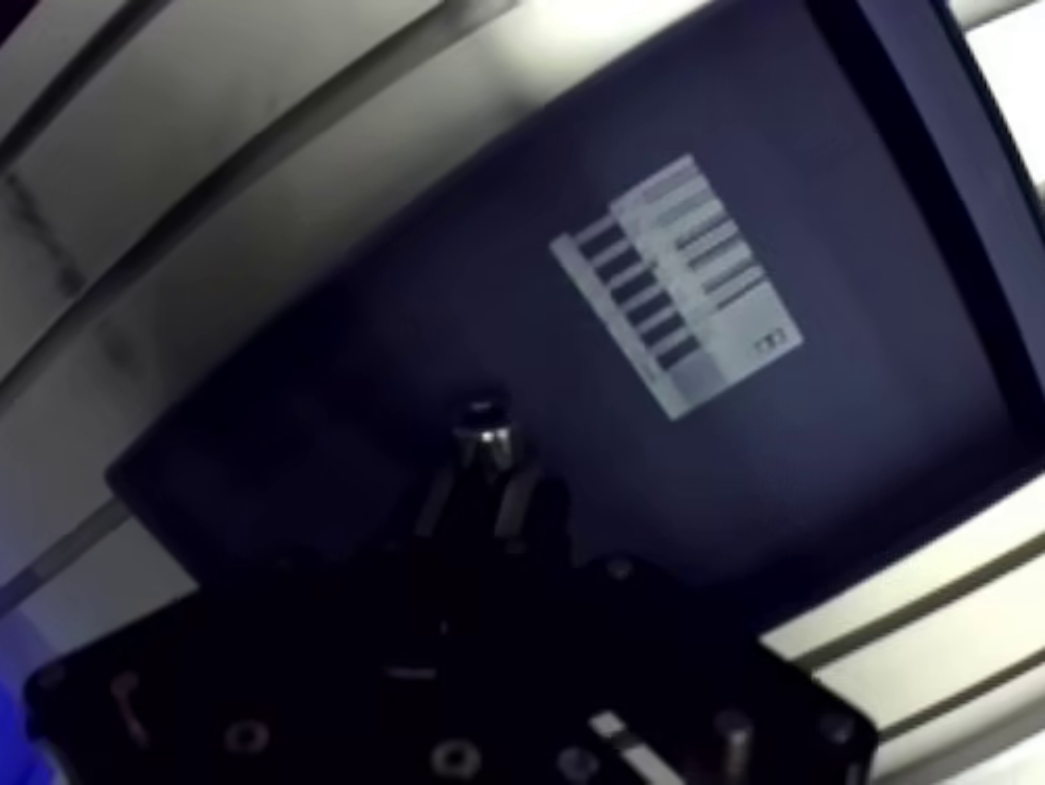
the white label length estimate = 0.050 meters
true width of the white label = 0.036 meters
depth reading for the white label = 0.171 meters
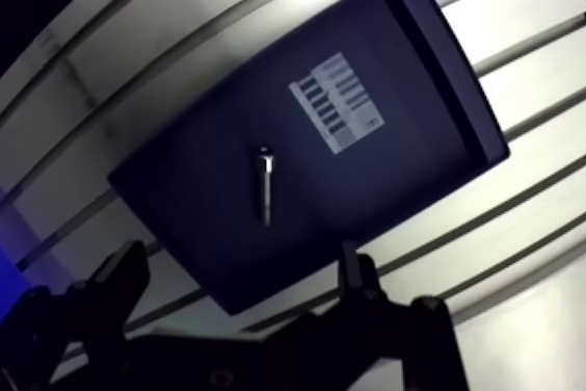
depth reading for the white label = 0.223 meters
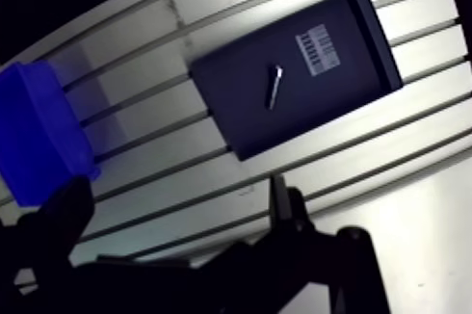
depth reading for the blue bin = 0.434 meters
